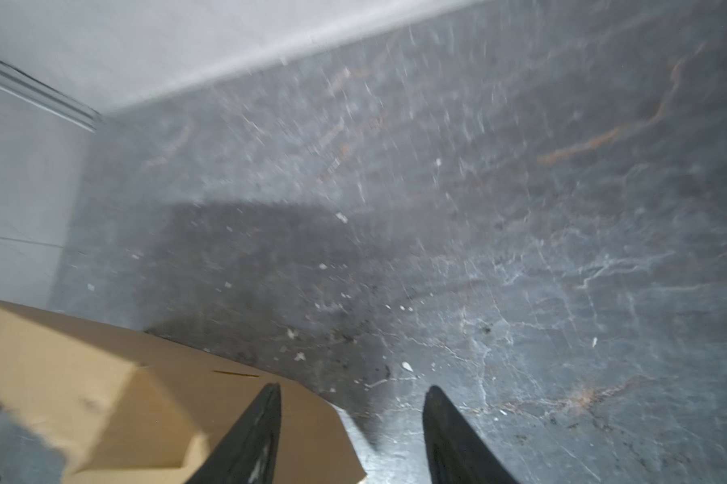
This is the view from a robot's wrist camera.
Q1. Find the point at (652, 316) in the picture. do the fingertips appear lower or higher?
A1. Lower

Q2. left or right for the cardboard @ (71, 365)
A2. left

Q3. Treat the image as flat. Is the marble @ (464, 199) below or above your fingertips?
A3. Above

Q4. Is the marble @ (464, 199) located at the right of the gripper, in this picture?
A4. Yes

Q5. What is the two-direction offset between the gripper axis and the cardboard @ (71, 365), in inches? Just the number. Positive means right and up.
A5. (-6.5, -1.8)

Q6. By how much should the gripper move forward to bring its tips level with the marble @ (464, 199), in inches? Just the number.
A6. 6.7

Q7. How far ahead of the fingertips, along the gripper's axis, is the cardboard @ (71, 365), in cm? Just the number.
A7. 5.4

